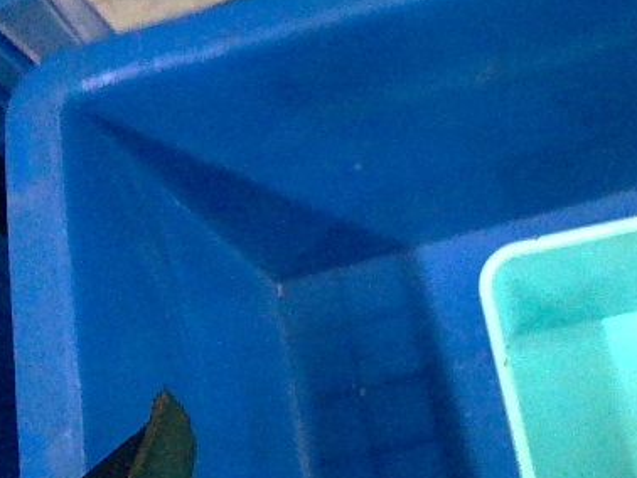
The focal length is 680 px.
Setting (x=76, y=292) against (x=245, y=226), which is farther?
(x=245, y=226)

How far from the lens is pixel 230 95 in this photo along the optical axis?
0.211m

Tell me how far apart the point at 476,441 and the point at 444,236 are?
3.83 inches

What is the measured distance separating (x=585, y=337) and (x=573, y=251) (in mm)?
95

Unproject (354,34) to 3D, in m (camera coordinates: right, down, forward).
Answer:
(0.010, -0.057, 0.194)

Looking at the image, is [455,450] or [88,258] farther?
[455,450]

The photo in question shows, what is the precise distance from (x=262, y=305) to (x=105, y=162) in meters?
0.122

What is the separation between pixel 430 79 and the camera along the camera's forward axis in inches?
8.23

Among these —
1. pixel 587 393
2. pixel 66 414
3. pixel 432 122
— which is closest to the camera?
pixel 66 414

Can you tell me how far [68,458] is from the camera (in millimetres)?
172

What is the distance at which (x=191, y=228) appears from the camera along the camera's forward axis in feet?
0.892

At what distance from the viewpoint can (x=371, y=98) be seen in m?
0.216

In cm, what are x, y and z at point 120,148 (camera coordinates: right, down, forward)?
(-6.0, -2.8, 22.6)

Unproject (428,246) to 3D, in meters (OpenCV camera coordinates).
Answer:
(0.054, 0.004, 0.331)

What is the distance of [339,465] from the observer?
311mm

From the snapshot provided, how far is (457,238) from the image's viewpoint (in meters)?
0.326

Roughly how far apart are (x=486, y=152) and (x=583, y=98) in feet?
0.134

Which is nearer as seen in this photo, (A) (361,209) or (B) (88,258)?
(B) (88,258)

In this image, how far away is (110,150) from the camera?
222 mm

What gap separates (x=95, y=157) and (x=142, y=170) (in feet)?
0.077

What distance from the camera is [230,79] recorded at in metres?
0.205

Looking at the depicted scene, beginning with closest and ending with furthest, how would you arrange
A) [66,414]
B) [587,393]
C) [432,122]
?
1. [66,414]
2. [432,122]
3. [587,393]

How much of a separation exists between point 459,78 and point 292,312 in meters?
0.167
